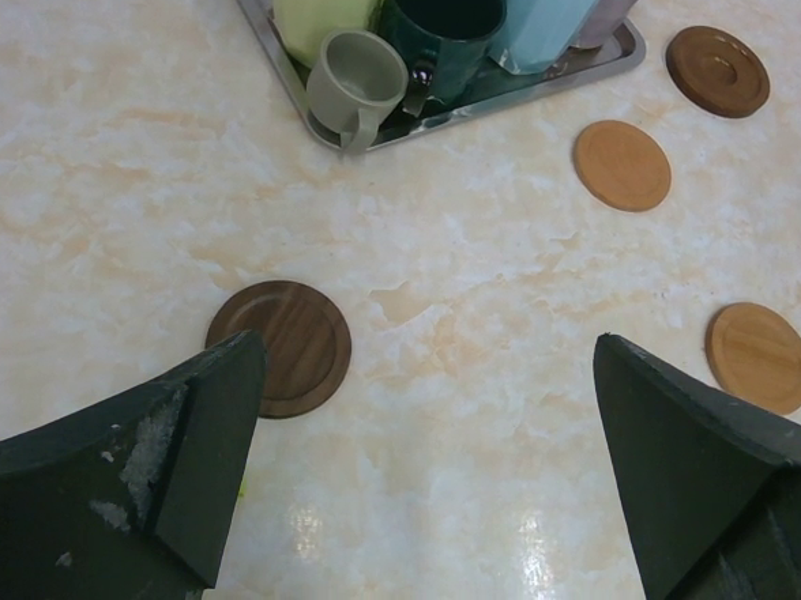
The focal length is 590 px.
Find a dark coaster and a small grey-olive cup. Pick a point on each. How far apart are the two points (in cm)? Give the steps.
Dark coaster: pixel (277, 308), depth ≈ 38.1 cm
Small grey-olive cup: pixel (353, 102), depth ≈ 39.5 cm
Gap in the image plane ≈ 14.5 cm
Depth gap = 39.5 - 38.1 = 1.4 cm
Total distance = √(gap in the image plane² + depth gap²) = √(14.5² + 1.4²) = 14.6 cm
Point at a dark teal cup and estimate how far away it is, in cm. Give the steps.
Pixel: (446, 8)
Opposite edges: (383, 9), (482, 60)
Size in pixels = √((482 - 383)² + (60 - 9)²) = 111 px
Actual size ≈ 8.0 cm
Distance = focal length × actual size / size in pixels = 590 × 8.0 / 111 = 42.5 cm
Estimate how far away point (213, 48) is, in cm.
46.1
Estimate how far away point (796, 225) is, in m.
0.529
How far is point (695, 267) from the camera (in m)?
0.481
